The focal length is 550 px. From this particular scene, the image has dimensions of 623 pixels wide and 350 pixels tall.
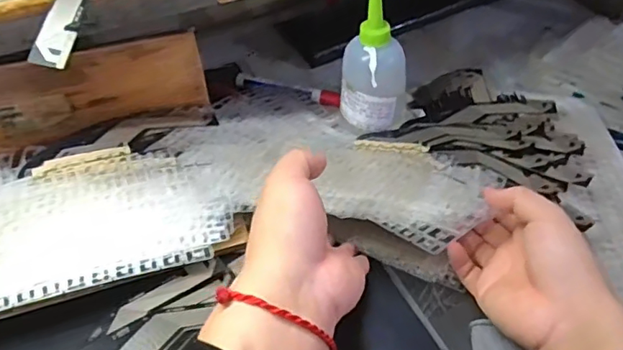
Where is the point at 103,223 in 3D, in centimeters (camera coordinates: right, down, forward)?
(-15.3, 3.6, 42.2)

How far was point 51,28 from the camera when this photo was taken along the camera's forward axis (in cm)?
36.5

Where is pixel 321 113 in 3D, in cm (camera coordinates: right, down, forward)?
(1.1, -6.4, 57.3)

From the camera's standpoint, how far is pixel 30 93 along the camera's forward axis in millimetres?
489

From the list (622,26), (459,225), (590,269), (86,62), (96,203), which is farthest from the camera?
(622,26)

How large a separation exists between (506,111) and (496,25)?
23.2 cm

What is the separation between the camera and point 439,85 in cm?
58.1

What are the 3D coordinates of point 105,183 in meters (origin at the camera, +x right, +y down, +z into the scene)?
(-0.160, 0.007, 0.444)

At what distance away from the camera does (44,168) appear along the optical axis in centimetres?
45.2

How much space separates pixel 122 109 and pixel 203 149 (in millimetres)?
94

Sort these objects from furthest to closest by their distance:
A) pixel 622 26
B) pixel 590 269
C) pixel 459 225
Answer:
pixel 622 26 → pixel 459 225 → pixel 590 269

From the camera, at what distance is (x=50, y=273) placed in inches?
16.02

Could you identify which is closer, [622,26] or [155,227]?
[155,227]

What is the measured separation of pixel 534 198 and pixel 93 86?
379 mm

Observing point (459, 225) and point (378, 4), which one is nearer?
point (459, 225)

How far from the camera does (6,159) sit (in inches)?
18.57

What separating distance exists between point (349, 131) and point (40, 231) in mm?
277

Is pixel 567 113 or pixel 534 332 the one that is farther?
pixel 567 113

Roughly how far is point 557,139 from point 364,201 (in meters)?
0.187

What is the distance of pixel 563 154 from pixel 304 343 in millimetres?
303

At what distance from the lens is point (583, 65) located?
0.601m

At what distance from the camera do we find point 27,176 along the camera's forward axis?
1.477ft

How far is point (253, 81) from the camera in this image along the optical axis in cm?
62.7
